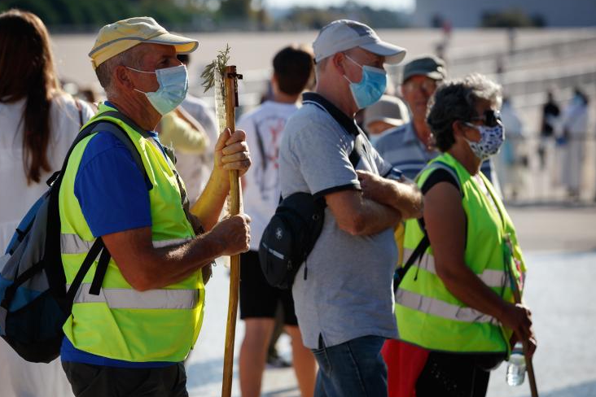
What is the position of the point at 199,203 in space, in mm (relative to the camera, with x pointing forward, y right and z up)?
(6646, -352, -19)

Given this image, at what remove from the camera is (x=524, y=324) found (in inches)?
294

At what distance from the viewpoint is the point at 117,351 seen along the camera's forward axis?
5610mm

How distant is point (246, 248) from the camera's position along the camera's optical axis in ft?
19.5

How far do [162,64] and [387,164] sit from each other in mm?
1799

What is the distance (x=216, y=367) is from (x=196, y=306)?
25.0ft

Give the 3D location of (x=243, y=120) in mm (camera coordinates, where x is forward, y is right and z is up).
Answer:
(11311, -335, 474)

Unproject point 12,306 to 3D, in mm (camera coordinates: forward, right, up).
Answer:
(5787, -891, -337)

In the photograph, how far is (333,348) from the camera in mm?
6711

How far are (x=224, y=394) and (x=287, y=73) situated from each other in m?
4.76

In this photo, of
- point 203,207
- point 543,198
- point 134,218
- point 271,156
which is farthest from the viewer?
point 543,198

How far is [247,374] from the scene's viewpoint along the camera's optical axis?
33.2 ft

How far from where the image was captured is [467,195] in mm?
7453

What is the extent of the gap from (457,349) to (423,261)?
1.40 ft

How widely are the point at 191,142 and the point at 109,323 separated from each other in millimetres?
5119

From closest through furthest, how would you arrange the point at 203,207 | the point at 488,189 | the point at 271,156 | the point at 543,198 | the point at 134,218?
the point at 134,218 < the point at 203,207 < the point at 488,189 < the point at 271,156 < the point at 543,198

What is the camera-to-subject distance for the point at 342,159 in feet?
22.1

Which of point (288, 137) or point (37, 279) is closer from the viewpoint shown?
point (37, 279)

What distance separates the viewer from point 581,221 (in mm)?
28038

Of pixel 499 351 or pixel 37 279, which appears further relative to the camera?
pixel 499 351

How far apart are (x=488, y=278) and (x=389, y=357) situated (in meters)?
0.59

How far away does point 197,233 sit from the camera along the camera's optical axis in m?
6.30

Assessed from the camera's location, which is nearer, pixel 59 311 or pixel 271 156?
pixel 59 311
